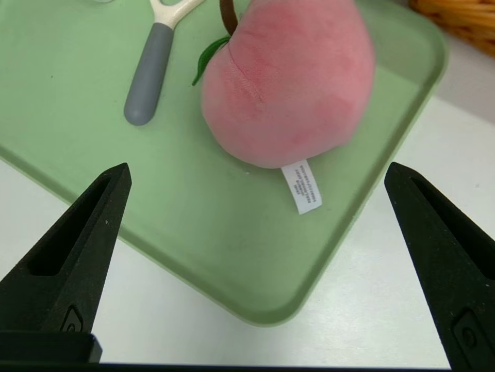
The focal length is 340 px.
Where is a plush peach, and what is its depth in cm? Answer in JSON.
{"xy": [290, 73], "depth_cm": 18.8}
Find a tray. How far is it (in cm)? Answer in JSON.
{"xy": [36, 81], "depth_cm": 30.8}
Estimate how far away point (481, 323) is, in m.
0.069
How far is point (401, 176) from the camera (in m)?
0.106
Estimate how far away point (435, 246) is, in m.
0.087
